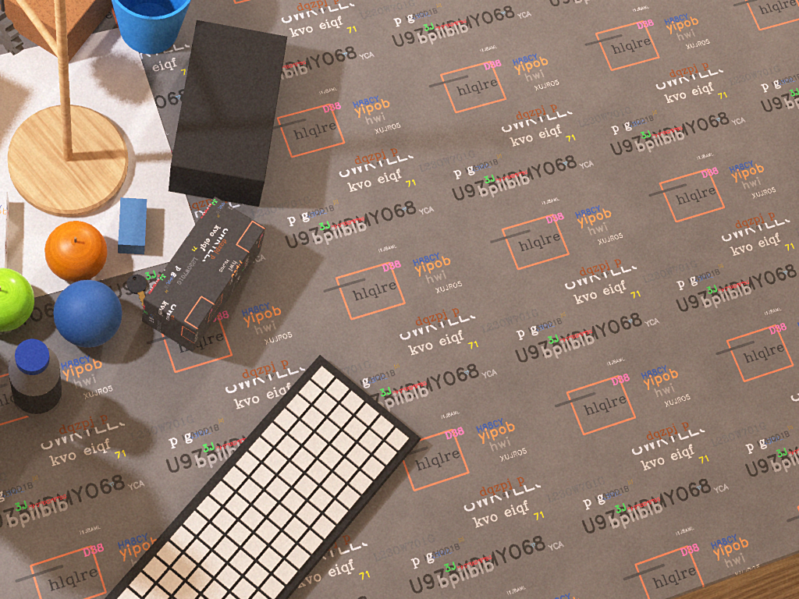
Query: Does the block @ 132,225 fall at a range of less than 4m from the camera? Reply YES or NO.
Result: YES.
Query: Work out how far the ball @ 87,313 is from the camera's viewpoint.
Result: 1.61m.
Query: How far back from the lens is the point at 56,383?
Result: 1.57m.
